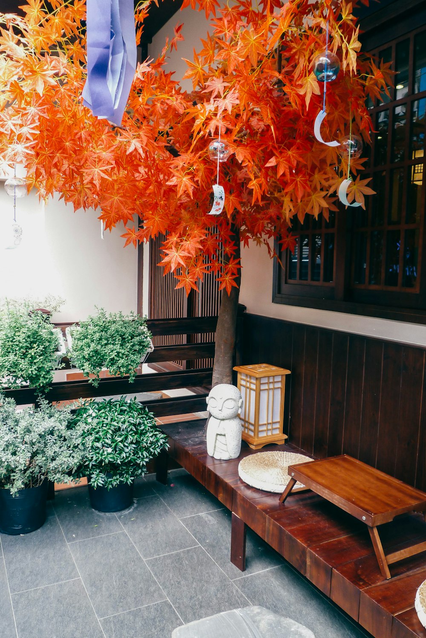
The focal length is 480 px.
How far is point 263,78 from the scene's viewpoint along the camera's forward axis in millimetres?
2279

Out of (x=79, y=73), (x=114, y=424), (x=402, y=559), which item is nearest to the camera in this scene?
(x=402, y=559)

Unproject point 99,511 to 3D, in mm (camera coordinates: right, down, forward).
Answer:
(-719, 1224, 3059)

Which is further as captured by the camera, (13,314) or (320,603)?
(13,314)

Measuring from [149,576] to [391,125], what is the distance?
2733mm

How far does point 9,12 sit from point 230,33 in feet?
16.3

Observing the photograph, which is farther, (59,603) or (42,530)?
(42,530)

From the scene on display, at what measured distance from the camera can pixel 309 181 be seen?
251cm

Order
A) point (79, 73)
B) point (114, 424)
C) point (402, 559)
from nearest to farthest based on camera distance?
point (402, 559) → point (79, 73) → point (114, 424)

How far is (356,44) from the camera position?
2.04 m

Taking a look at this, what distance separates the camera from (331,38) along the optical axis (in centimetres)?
221

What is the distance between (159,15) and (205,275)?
328cm

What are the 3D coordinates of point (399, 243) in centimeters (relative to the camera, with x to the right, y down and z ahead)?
(105, -42, 269)

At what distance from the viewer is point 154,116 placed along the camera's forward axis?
8.54 feet

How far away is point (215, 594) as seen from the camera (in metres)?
2.28

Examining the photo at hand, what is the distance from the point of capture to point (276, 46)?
2281mm

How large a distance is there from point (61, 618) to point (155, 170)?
2171 mm

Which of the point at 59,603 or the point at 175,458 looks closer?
the point at 59,603

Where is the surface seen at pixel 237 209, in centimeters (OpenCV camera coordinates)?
(13, -56, 247)

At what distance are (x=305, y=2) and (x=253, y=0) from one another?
1.62 metres

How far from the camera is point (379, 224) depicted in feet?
9.23

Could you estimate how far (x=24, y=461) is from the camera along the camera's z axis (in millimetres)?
2645

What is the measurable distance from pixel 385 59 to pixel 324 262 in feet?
4.01
